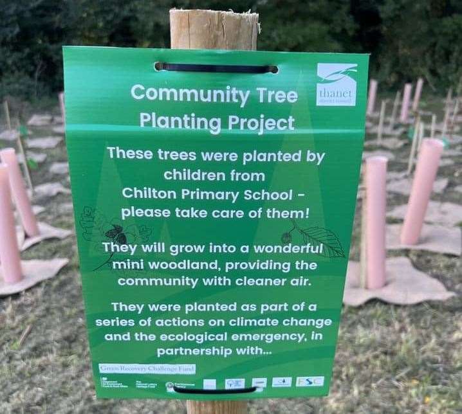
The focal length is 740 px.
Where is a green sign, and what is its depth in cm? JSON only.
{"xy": [213, 216], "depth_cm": 80.0}
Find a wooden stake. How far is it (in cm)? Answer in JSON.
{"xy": [212, 38], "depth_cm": 78.4}
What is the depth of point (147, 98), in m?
0.755
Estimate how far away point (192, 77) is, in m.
0.754
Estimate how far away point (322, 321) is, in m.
0.848
